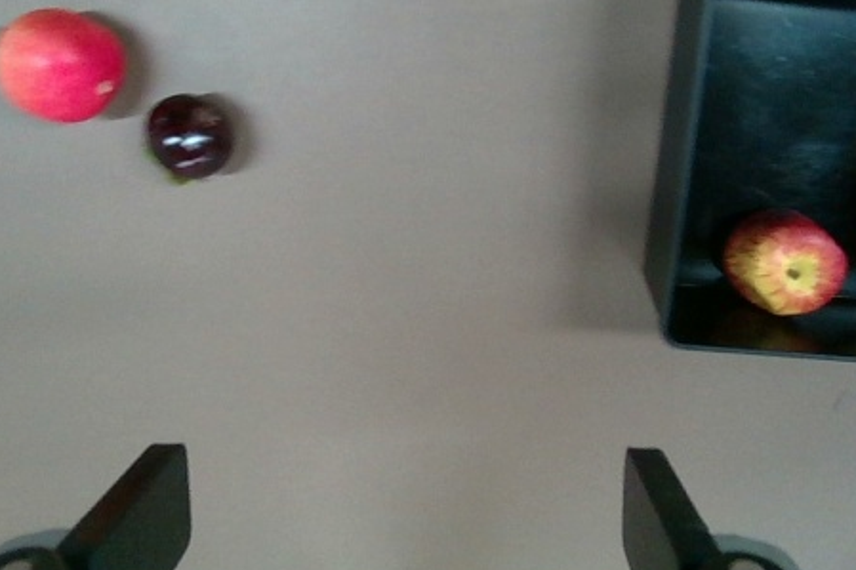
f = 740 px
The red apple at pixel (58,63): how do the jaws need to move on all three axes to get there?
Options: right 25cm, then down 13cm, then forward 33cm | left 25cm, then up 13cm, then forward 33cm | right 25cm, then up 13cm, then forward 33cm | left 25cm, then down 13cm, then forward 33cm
left 25cm, then up 13cm, then forward 33cm
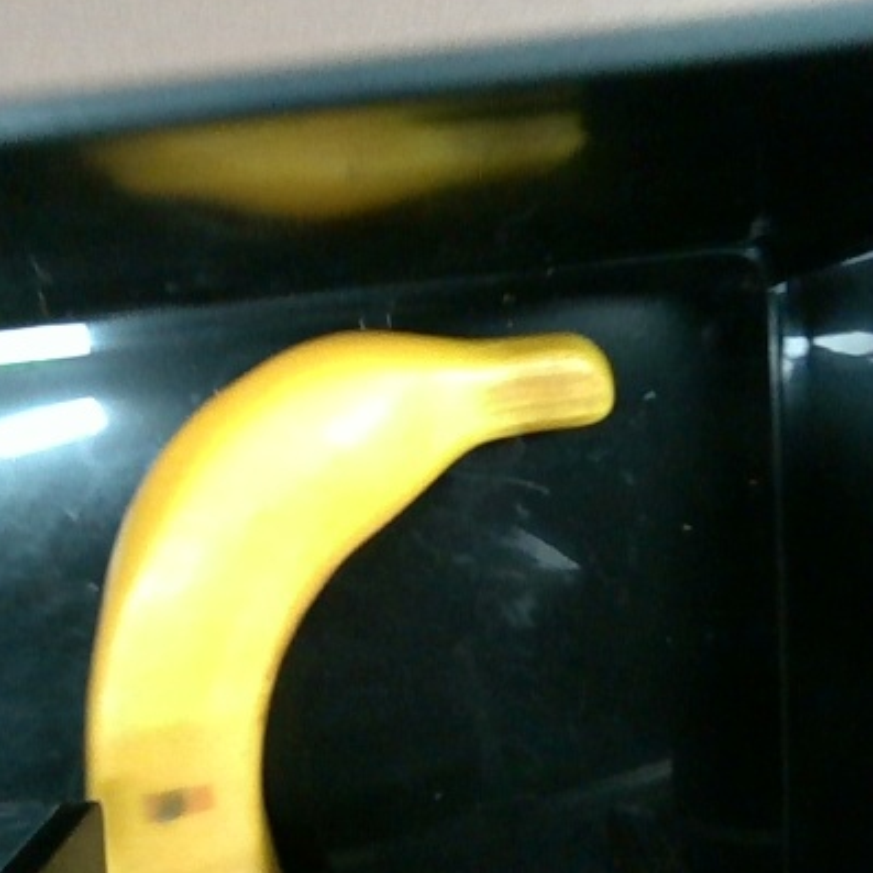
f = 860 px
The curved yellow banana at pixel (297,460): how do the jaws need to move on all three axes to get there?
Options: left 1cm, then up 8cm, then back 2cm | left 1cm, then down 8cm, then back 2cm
left 1cm, then up 8cm, then back 2cm
